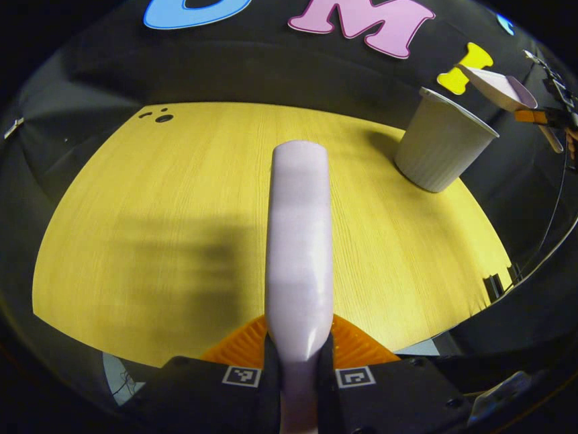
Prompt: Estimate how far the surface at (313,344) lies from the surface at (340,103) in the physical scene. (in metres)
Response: 0.695

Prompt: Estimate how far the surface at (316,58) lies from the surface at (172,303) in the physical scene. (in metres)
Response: 0.654

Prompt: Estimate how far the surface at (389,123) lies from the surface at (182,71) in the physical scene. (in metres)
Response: 0.700

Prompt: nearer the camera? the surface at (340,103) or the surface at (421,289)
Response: surface at (421,289)

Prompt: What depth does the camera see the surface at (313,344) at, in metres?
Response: 0.095

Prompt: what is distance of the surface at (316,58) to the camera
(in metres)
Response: 0.407

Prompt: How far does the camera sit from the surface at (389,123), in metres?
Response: 0.631

